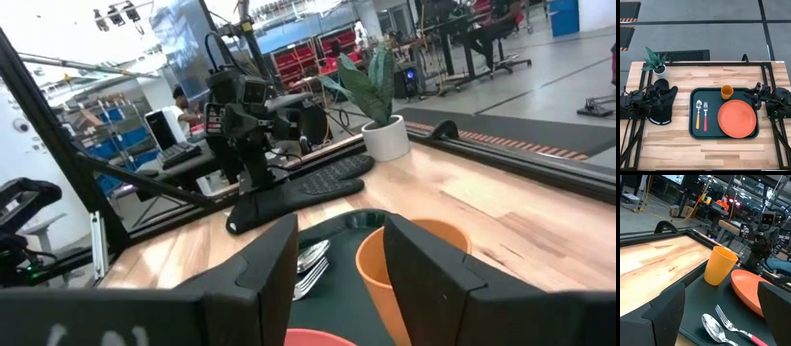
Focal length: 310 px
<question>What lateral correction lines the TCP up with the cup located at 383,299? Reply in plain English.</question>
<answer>Measured sideways from the fingers, the position of the cup located at 383,299 is 0.04 meters right.</answer>
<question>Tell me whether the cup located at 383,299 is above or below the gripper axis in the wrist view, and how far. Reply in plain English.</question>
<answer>To line the gripper up with the cup located at 383,299 in its own frame, it must move 0.10 meters down.</answer>
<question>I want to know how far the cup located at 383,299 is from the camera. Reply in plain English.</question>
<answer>The distance from the camera to the cup located at 383,299 is 0.22 meters.</answer>
